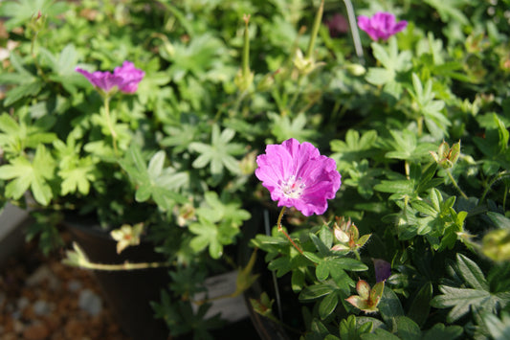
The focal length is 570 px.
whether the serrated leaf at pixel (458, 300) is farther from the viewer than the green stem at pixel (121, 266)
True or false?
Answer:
false
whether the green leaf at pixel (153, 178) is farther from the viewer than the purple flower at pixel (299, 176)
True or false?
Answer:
true
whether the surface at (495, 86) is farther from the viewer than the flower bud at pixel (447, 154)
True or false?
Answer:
true
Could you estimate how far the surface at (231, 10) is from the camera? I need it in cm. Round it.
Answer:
approximately 37 centimetres
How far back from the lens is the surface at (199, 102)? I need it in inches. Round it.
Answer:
approximately 13 inches
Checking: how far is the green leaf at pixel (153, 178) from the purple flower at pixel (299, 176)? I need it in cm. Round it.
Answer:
approximately 8 centimetres
